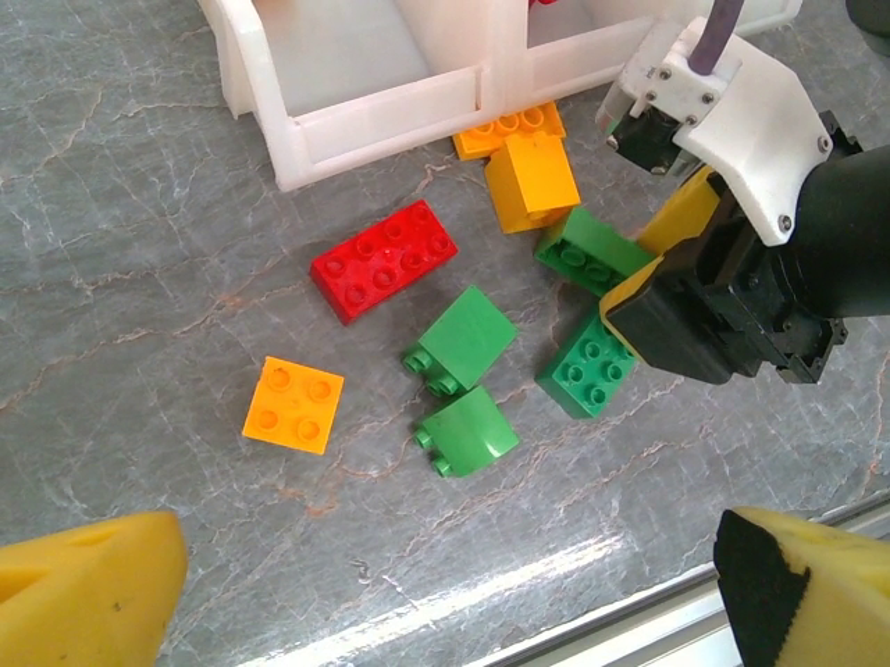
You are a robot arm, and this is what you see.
For the orange lego at pixel [295, 402] to line up with the gripper, a person would need to move it in this view to the right.
Horizontally in the image, the green brick at pixel [459, 348] is, relative to the orange lego at pixel [295, 402], to the right.
